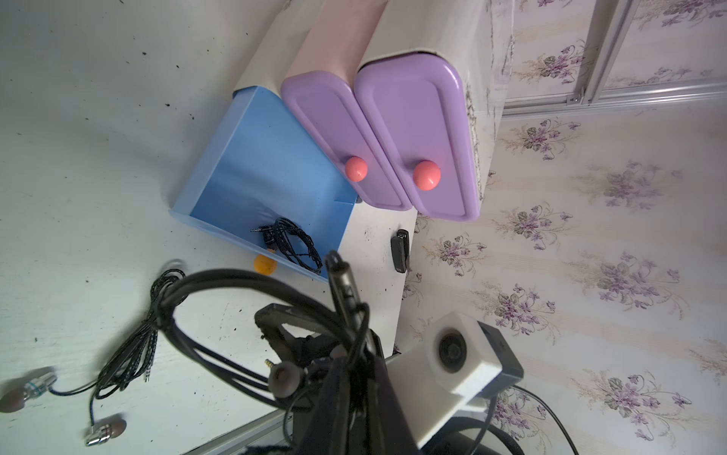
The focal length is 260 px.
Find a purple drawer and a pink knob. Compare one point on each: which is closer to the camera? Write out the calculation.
Purple drawer: pixel (410, 92), depth ≈ 16.5 cm
Pink knob: pixel (428, 173), depth ≈ 21.8 cm
Compare the depths: 16.5 < 21.8
Closer to the camera: purple drawer
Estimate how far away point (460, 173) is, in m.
0.22
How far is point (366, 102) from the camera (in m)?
0.18
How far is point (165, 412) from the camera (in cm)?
24.3
